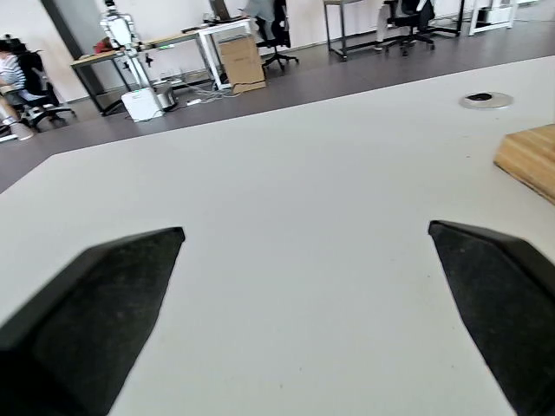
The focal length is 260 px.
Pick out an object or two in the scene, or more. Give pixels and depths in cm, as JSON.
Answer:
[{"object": "round grommet", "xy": [477, 100], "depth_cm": 38.0}]

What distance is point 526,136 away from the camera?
244mm

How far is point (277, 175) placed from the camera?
0.327m

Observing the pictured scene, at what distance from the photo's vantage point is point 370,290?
187 mm

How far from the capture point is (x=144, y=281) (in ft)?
0.245

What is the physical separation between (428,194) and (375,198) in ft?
0.155

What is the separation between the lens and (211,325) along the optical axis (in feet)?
0.622

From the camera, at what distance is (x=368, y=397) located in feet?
0.466

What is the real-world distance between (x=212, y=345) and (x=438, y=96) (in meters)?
0.459

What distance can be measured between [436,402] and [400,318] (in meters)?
0.047

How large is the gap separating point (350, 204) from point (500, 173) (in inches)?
5.64

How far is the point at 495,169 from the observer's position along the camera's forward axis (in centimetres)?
25.6

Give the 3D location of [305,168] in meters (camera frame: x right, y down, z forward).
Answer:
(0.016, -0.065, 0.324)

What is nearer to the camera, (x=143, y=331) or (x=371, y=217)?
(x=143, y=331)

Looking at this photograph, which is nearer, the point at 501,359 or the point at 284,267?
the point at 501,359

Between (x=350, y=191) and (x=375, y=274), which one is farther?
(x=350, y=191)

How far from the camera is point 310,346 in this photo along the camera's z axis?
0.166m

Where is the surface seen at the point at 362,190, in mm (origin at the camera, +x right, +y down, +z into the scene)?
(72, -32, 271)
